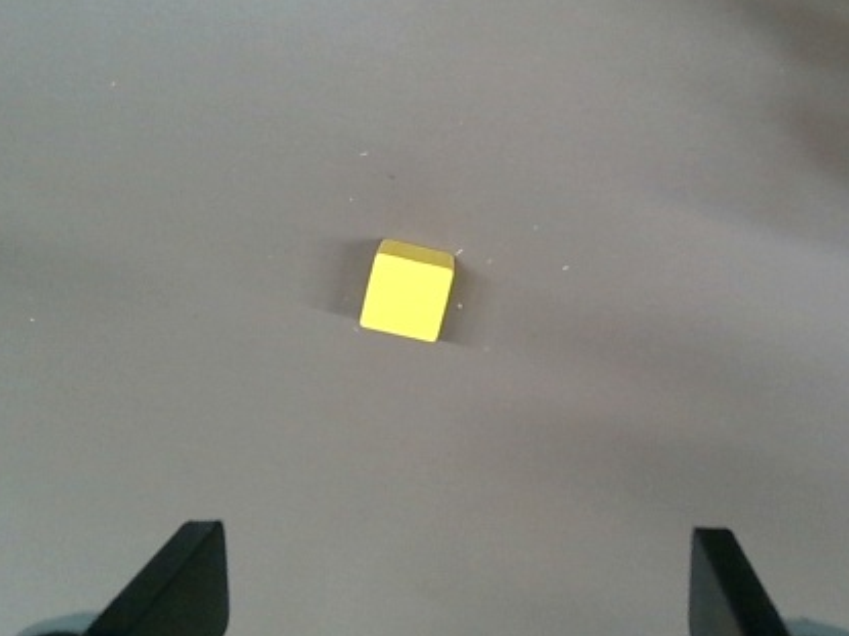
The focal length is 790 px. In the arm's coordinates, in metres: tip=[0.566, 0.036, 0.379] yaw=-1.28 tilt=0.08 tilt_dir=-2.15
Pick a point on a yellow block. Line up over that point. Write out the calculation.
Yellow block: pixel (412, 277)
Going straight down, the gripper lands at: (466, 247)
Gap right in the picture: about -0.033 m
Gap up in the picture: about -0.010 m
Picture right, in the arm's axes = (cos(yaw), sin(yaw)) = (cos(-1.28), sin(-1.28)) = (0.287, -0.958)
Picture up, in the arm's axes = (-sin(yaw), cos(yaw)) = (0.958, 0.287)
Move = gap right * picture right + gap up * picture up = -0.033 * (0.287, -0.958) + (-0.010) * (0.958, 0.287) = (-0.019, 0.029) m
Goal = tip + move = (0.566, 0.036) + (-0.019, 0.029) = (0.547, 0.065) m
Distance to move = sqrt((-0.019)^2 + 0.029^2) = 0.035 m
Lined up to begin with (within 0.02 m)? 0.035 >= 0.02, so no
